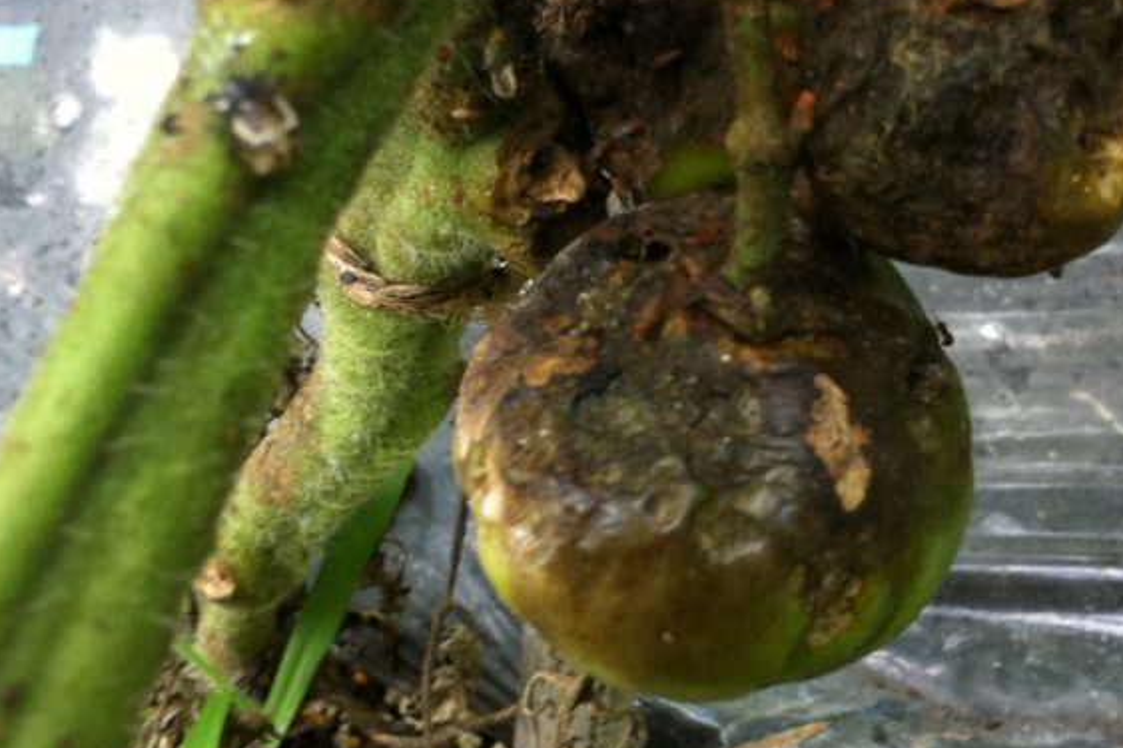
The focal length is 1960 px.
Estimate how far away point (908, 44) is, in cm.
19.8
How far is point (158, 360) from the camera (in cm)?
15.9
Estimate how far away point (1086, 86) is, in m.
0.200
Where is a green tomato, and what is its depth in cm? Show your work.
Pixel: (711, 457)
Endpoints: (457, 411), (968, 501)
Size in pixels = sqrt((968 - 457)**2 + (501 - 411)**2) = 519 px
Physical size ~ 5.3 cm
Depth = focal length * physical size / size in pixels = 1960 * 5.3 / 519 = 20.0 cm
